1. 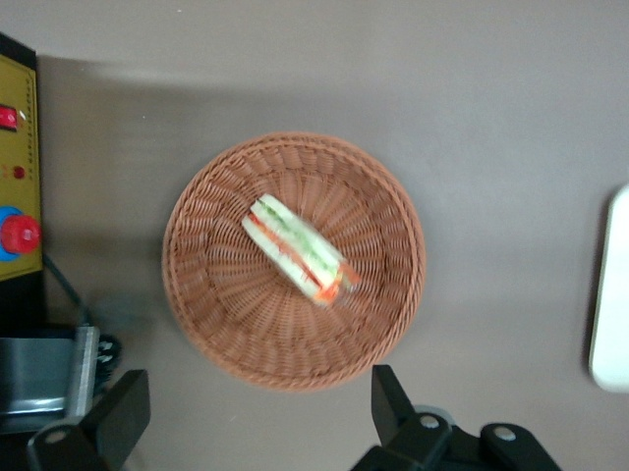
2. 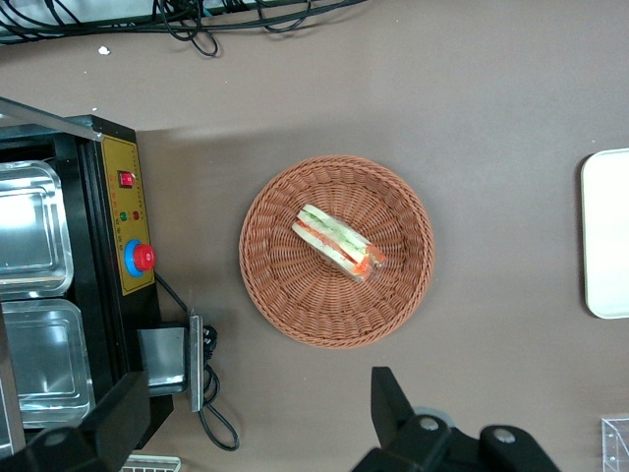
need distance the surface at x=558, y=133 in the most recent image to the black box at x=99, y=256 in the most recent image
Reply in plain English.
I'd say 70.3 centimeters.
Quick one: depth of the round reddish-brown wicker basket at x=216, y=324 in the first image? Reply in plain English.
It's about 45.9 centimeters away.
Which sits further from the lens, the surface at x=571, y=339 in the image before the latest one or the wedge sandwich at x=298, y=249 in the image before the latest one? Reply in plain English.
the surface at x=571, y=339 in the image before the latest one
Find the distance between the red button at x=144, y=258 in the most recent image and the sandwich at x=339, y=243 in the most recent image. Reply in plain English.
It's about 29.5 centimeters.
